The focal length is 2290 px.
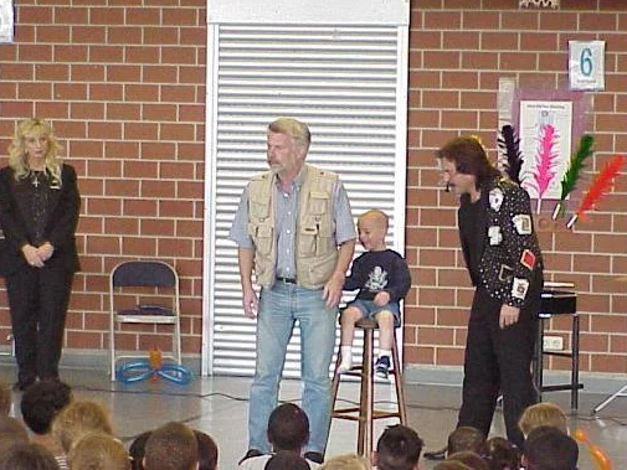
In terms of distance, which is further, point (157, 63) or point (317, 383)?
point (157, 63)

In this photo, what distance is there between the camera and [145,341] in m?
16.1

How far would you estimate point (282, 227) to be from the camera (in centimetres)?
1093

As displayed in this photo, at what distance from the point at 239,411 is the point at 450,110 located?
2.89 metres

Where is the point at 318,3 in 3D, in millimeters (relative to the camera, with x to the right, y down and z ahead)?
(34, -1591, 15688)

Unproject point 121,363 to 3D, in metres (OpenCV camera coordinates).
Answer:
(-1.36, 0.91, 16.11)

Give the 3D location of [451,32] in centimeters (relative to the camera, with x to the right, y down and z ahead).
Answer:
(93, -137, 1552)

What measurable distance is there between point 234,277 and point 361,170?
1.19 meters

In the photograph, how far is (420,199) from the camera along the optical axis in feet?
51.5

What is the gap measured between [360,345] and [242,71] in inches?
81.5

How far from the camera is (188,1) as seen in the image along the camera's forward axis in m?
15.9

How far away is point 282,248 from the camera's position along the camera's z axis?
10.9 metres

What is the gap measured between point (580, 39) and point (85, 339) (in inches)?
160

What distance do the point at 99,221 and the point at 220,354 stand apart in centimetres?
127

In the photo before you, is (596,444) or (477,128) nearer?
(596,444)

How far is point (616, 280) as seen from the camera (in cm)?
1510

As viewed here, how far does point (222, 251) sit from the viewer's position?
52.7 feet

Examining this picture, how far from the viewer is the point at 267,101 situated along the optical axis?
15916mm

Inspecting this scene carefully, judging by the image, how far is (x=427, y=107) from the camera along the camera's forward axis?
15617 millimetres

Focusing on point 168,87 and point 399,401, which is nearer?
point 399,401

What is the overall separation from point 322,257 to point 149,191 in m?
5.35
